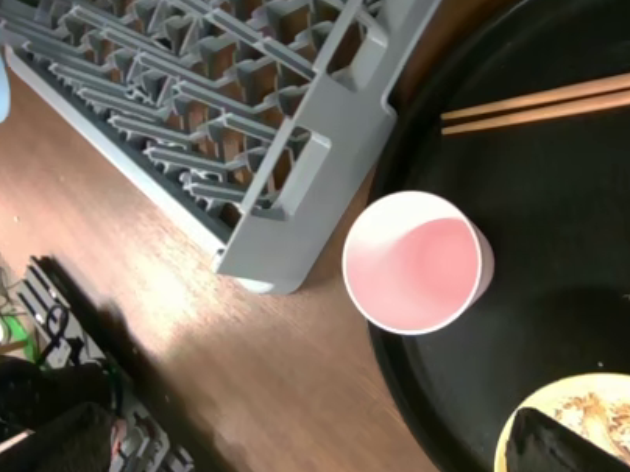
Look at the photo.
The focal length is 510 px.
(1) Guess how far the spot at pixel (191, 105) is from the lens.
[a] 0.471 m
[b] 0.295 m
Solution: [a] 0.471 m
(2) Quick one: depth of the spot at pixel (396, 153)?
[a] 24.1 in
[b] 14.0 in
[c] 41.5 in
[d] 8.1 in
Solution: [b] 14.0 in
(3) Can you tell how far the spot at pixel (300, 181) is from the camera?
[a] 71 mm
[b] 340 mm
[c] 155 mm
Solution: [b] 340 mm
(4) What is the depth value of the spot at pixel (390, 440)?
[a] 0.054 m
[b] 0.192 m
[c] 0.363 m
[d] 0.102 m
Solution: [c] 0.363 m
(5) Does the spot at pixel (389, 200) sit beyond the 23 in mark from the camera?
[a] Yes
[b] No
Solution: [b] No
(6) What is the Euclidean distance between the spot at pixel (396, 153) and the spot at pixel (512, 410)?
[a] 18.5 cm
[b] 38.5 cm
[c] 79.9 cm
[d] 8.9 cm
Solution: [a] 18.5 cm
